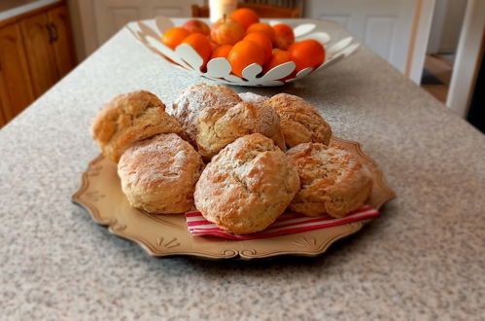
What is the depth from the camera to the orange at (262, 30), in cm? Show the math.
Edges: (246, 29), (274, 38)
Physical size parallel to the image plane ≈ 8.1 cm
Size in pixels = √((274 − 246)² + (38 − 29)²) = 29 px
Focal length ≈ 420 px
Depth = focal length × physical size ÷ size in pixels = 420 × 8.1 ÷ 29 = 117.3 cm
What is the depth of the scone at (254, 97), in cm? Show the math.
Edges: (239, 96), (267, 97)
Physical size parallel to the image plane ≈ 4.7 cm
Size in pixels = √((267 − 239)² + (97 − 96)²) = 28 px
Depth = focal length × physical size ÷ size in pixels = 420 × 4.7 ÷ 28 = 70.5 cm
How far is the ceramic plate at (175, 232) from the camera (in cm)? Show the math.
Edges: (87, 212), (392, 190)
Physical size parallel to the image plane ≈ 36.6 cm
Size in pixels = √((392 − 87)² + (212 − 190)²) = 306 px
Depth = focal length × physical size ÷ size in pixels = 420 × 36.6 ÷ 306 = 50.2 cm
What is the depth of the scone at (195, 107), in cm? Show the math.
Edges: (184, 131), (233, 90)
Physical size parallel to the image plane ≈ 9.7 cm
Size in pixels = √((233 − 184)² + (131 − 90)²) = 64 px
Depth = focal length × physical size ÷ size in pixels = 420 × 9.7 ÷ 64 = 63.7 cm
